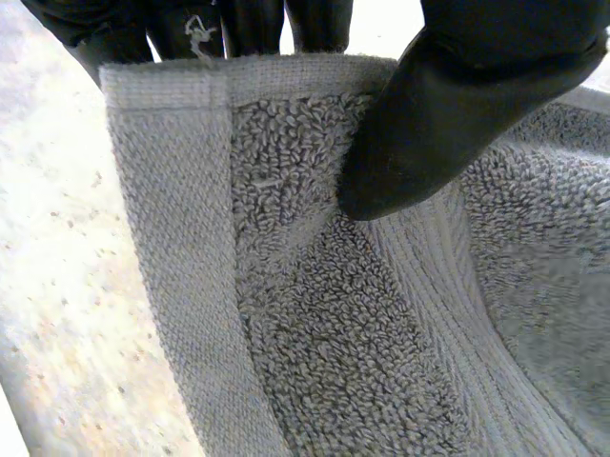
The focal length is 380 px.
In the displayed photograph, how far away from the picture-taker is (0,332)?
723 millimetres

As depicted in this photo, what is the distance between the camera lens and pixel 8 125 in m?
0.952

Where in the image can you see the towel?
[324, 314]

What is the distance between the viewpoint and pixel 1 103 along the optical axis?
98.6 cm
